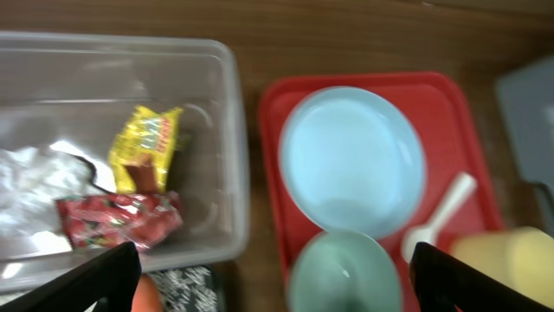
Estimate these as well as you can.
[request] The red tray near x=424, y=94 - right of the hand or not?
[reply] yes
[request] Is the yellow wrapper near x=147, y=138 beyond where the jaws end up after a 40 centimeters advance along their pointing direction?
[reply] no
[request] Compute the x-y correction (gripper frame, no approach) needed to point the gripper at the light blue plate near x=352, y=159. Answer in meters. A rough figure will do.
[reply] 0.09 right, 0.09 down
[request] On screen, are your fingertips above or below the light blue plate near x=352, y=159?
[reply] below
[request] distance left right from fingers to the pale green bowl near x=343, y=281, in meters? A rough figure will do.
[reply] 0.07 right
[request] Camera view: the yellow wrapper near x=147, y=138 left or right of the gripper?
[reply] left
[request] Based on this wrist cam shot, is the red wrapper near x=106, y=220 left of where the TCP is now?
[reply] yes
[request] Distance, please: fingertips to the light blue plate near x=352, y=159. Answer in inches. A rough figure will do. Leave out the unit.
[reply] 11
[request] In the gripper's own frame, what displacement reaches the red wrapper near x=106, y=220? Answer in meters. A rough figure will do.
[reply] 0.16 left, 0.09 down, 0.13 forward
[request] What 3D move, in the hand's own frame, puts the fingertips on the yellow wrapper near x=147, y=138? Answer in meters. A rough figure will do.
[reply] 0.13 left, 0.03 down, 0.18 forward
